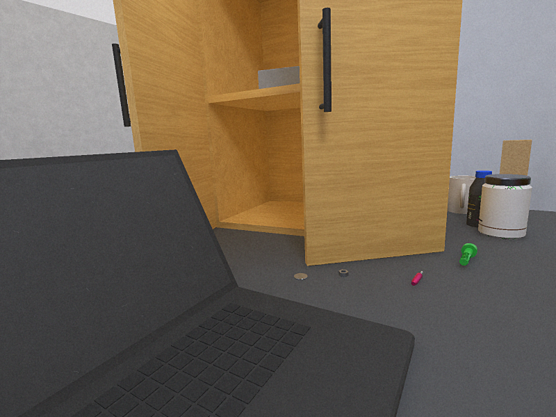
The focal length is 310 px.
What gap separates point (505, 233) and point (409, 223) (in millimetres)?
225

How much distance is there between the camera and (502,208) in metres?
0.58

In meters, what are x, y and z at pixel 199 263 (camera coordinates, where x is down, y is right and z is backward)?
(0.071, -0.101, -0.395)

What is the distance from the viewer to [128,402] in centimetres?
24.1

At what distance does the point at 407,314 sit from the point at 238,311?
201 mm

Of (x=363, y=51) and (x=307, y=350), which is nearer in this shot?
(x=307, y=350)

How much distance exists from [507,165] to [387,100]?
7.005ft

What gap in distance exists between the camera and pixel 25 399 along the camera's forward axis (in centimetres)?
23.0

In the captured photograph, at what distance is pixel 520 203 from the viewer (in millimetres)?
572

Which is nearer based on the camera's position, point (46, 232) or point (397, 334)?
point (46, 232)

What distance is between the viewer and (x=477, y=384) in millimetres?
258

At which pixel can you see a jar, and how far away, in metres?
(504, 206), 0.580 metres

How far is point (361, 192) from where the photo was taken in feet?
1.63

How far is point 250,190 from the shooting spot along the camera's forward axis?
90.4cm

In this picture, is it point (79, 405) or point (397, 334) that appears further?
point (397, 334)

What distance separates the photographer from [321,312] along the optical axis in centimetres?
35.5

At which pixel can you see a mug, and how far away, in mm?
[459,193], 795 mm

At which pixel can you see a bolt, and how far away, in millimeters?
(468,253), 495 millimeters

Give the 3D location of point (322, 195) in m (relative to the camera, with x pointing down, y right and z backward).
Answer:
(-0.021, 0.071, -0.489)

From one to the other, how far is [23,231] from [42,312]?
0.07 m
